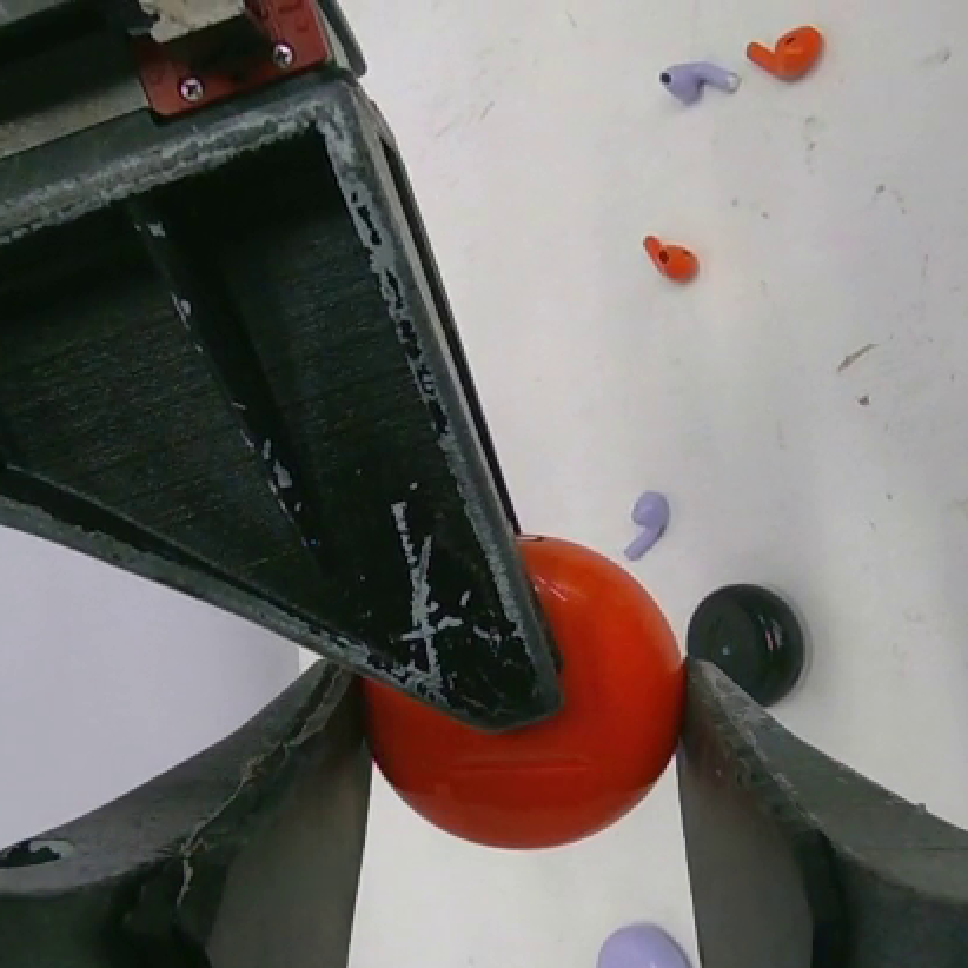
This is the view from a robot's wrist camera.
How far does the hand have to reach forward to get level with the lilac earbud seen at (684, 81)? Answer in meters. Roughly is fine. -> roughly 0.31 meters
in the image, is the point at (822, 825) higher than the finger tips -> no
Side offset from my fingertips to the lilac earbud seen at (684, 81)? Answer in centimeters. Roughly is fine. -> 6 centimeters to the right
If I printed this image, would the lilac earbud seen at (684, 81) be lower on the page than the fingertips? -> no
